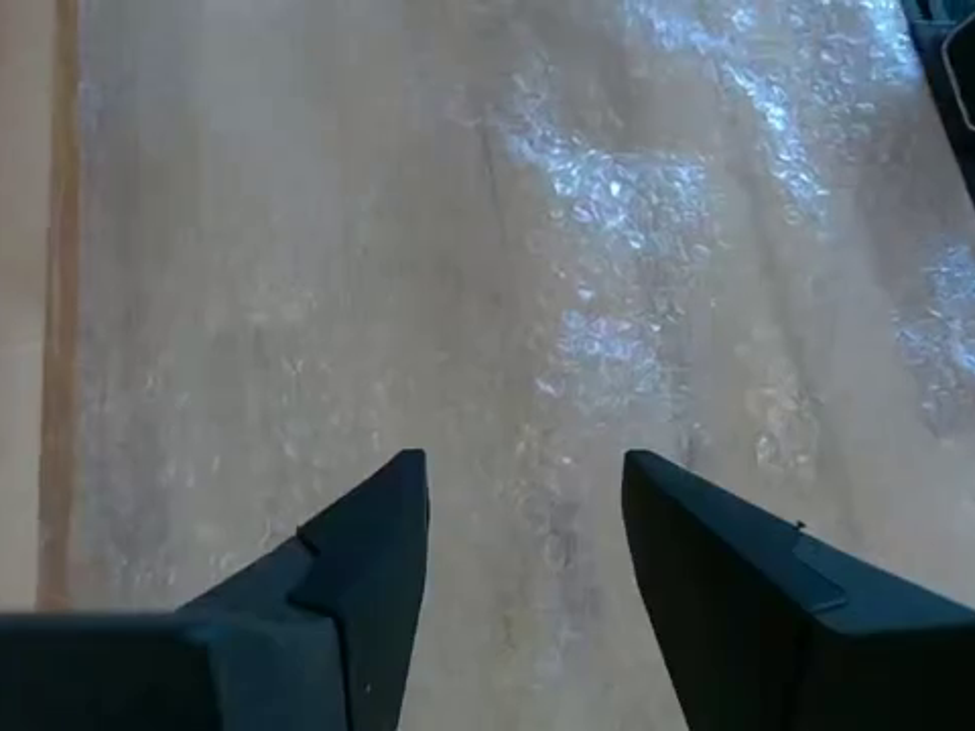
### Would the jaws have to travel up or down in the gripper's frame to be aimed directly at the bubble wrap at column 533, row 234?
Move the gripper up.

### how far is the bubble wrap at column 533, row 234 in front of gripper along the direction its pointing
11.3 cm more.

